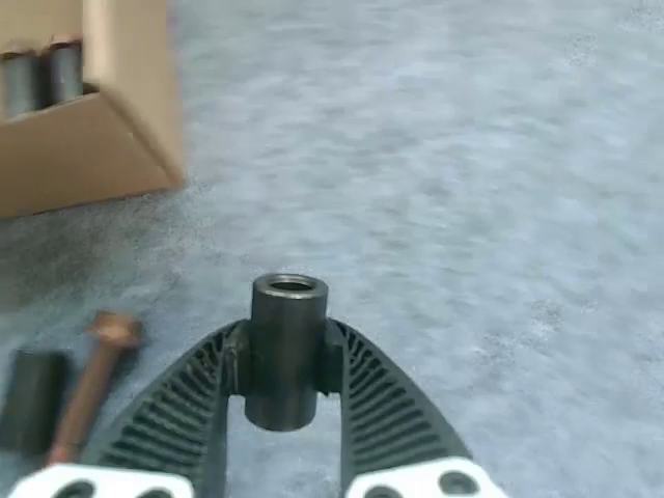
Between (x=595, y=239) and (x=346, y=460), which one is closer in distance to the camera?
(x=346, y=460)

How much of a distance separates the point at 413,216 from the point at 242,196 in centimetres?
7.0

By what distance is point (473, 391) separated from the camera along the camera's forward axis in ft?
0.535

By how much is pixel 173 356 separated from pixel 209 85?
0.384ft

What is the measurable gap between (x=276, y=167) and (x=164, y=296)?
68 millimetres

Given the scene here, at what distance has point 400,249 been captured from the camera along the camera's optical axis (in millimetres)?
180

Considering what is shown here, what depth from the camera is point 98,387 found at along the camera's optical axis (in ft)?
0.529

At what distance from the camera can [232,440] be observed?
0.532ft

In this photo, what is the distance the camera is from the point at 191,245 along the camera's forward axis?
0.611ft

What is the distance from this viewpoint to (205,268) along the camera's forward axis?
0.183 metres

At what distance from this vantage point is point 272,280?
0.397 ft

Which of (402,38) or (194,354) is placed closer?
(194,354)

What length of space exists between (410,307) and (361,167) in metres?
0.060

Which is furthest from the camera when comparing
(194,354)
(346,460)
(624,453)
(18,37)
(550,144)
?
(18,37)

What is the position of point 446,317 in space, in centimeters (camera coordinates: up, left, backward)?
(-2.5, -3.9, -17.2)

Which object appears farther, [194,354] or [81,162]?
[81,162]

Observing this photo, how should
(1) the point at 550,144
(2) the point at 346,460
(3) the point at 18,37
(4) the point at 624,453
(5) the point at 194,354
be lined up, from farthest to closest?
(3) the point at 18,37 > (1) the point at 550,144 > (4) the point at 624,453 > (5) the point at 194,354 > (2) the point at 346,460

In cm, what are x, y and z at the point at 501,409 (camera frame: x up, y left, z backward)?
(-5.5, -5.5, -16.1)

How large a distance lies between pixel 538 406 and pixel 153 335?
14.0 centimetres

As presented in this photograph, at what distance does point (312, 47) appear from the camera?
0.691 ft

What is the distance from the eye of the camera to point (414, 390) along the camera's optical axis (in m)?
0.097

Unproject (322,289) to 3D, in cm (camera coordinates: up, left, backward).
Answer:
(-1.0, 0.5, -11.8)

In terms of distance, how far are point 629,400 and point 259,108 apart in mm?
179
